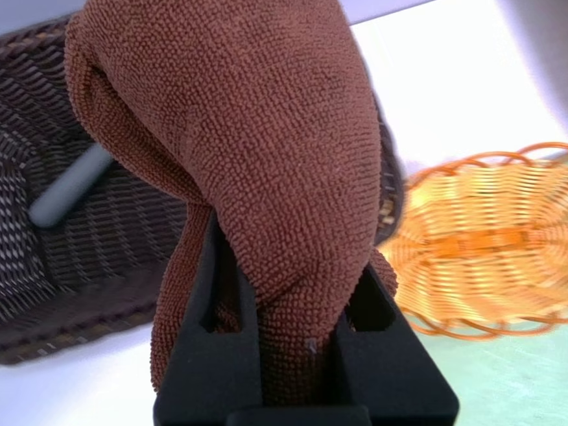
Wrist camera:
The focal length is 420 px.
(1) Q: distance between point (485, 299) and the cloth at (244, 146)?
Solution: Estimated: 272 mm.
(2) The cloth at (244, 146): less than 200 mm from camera?
Solution: Yes.
(3) Depth estimate for point (543, 277), please.
Solution: I'd say 307 mm.
(4) Are the camera and point (485, 299) separated by more than 600 mm?
Solution: No.
